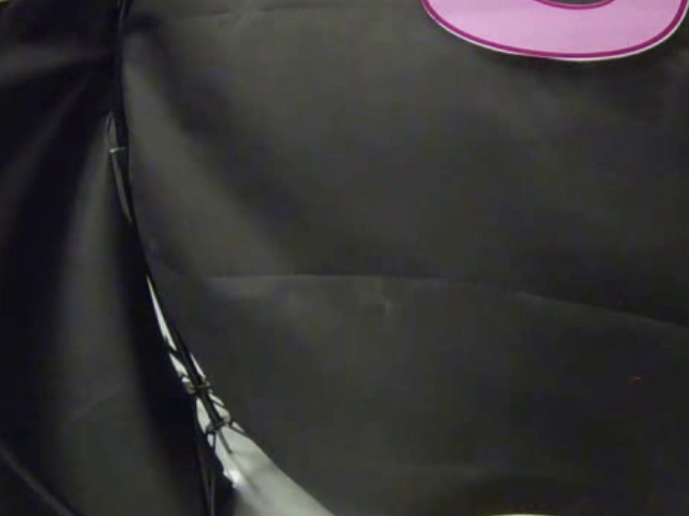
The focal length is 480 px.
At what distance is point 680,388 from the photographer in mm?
457

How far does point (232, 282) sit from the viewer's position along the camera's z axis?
591mm

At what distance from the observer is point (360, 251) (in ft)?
1.70

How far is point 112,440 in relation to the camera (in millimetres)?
564

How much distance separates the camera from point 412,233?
19.28 inches

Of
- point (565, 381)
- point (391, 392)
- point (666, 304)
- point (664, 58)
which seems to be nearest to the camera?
point (664, 58)

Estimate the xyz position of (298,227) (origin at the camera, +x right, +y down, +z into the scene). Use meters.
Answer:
(-0.052, -0.039, 0.529)

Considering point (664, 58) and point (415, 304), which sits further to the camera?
point (415, 304)

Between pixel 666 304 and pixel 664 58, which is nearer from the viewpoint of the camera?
pixel 664 58

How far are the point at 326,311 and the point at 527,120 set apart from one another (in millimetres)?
329

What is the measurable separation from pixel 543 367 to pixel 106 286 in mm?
569

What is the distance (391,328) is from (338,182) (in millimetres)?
201

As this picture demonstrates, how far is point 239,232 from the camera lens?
555 mm

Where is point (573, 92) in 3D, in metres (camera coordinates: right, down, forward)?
(0.192, -0.185, 0.377)

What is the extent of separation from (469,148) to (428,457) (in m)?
0.50

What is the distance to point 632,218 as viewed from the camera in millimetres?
403

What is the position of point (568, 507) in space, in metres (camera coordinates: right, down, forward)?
(0.357, 0.479, 0.620)

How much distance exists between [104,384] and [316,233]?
36.6cm

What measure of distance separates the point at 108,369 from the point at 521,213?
55.5 centimetres

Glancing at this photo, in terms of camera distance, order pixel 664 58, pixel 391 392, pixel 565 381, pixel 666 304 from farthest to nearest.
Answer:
pixel 391 392, pixel 565 381, pixel 666 304, pixel 664 58

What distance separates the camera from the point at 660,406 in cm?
47.7

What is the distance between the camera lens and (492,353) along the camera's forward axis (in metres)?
0.52
